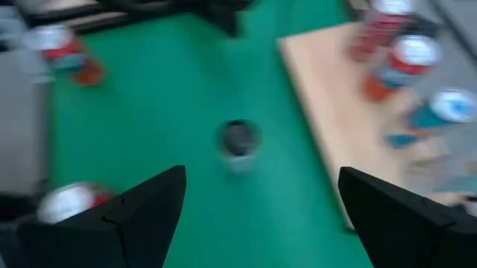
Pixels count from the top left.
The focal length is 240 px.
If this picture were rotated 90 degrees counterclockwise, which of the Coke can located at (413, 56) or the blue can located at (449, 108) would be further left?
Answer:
The Coke can
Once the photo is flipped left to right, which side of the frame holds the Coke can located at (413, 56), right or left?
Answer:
Left
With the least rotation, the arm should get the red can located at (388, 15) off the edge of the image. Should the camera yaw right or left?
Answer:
Left
